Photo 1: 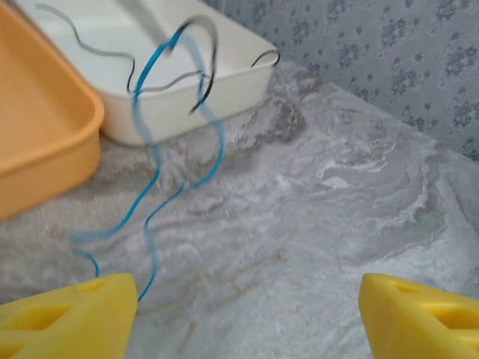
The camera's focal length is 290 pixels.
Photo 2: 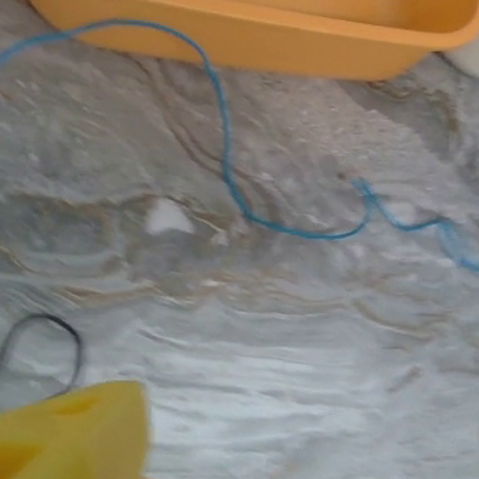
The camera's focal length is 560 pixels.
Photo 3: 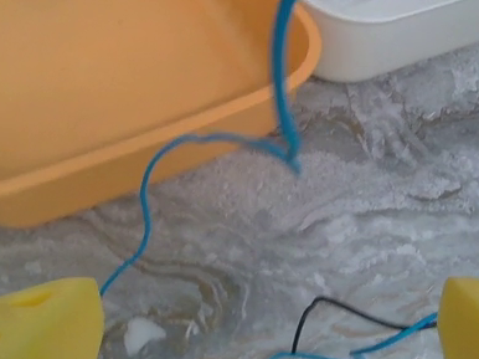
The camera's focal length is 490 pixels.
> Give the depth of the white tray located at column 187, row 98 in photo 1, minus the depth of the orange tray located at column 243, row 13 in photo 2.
8.4 cm
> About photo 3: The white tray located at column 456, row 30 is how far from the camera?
37.5 cm
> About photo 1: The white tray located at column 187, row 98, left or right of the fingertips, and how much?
left 6.4 cm
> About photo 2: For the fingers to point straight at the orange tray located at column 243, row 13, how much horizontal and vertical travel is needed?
left 3.0 cm; up 4.2 cm
